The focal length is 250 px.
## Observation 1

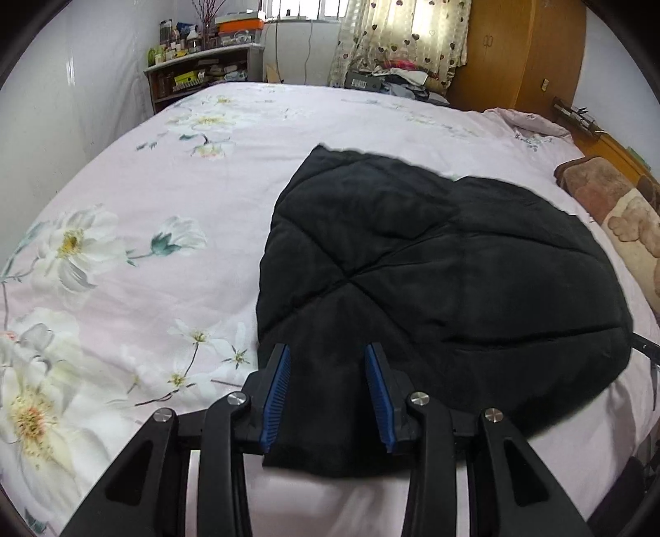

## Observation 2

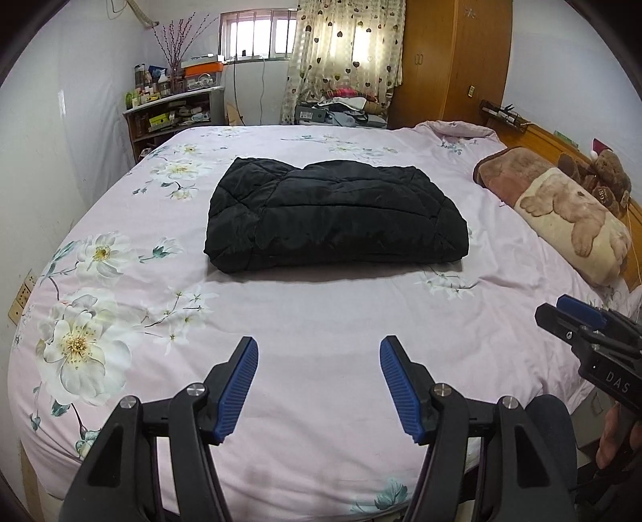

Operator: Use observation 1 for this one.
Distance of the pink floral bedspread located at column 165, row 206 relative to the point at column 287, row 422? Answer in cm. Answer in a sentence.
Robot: Measured in 3D, the distance from the point at column 287, row 422 to the pink floral bedspread located at column 165, row 206 is 26.6 centimetres.
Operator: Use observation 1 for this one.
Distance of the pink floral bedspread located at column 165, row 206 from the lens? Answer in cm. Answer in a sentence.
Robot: The pink floral bedspread located at column 165, row 206 lies at roughly 24.4 centimetres from the camera.
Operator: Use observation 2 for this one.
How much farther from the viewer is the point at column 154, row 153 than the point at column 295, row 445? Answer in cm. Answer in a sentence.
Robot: The point at column 154, row 153 sits deeper in the scene than the point at column 295, row 445, by 47.1 centimetres.
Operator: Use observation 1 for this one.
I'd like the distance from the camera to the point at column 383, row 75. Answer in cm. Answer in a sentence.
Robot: The camera sees the point at column 383, row 75 at a depth of 120.1 centimetres.
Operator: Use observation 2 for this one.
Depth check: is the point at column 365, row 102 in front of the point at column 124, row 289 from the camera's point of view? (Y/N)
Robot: N.
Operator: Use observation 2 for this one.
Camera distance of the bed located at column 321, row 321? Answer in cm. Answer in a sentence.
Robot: The bed located at column 321, row 321 sits 33.5 centimetres from the camera.
